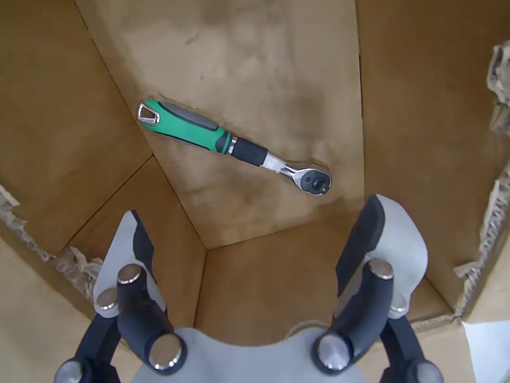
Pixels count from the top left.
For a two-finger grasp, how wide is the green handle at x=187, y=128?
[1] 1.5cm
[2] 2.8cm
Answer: [2]
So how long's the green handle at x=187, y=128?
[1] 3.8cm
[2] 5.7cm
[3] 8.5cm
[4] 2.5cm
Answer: [3]
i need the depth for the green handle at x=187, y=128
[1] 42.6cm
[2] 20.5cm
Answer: [2]
